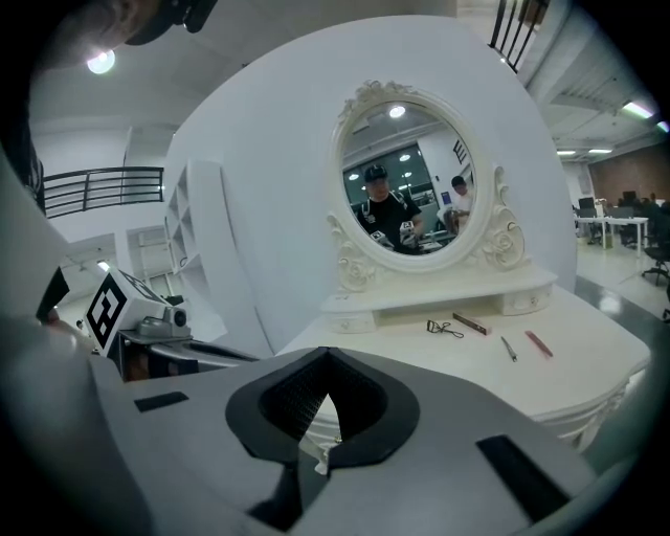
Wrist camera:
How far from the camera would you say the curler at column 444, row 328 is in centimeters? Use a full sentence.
The distance between the camera and the curler at column 444, row 328 comes out to 37.8 centimeters.
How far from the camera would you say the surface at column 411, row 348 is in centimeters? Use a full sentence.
The distance between the camera and the surface at column 411, row 348 comes out to 35.4 centimeters.
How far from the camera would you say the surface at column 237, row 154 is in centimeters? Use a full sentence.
The distance between the camera and the surface at column 237, row 154 comes out to 79.1 centimeters.
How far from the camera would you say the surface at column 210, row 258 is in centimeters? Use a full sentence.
The distance between the camera and the surface at column 210, row 258 comes out to 79.4 centimeters.
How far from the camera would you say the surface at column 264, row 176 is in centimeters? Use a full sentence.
The distance between the camera and the surface at column 264, row 176 comes out to 73.5 centimeters.
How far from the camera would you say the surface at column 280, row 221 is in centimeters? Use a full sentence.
The distance between the camera and the surface at column 280, row 221 comes out to 75.3 centimeters.
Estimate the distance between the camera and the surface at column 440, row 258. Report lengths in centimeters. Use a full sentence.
The distance between the camera and the surface at column 440, row 258 comes out to 44.3 centimeters.
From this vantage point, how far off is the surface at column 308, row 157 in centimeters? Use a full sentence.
From where the picture was taken, the surface at column 308, row 157 is about 60.9 centimeters away.
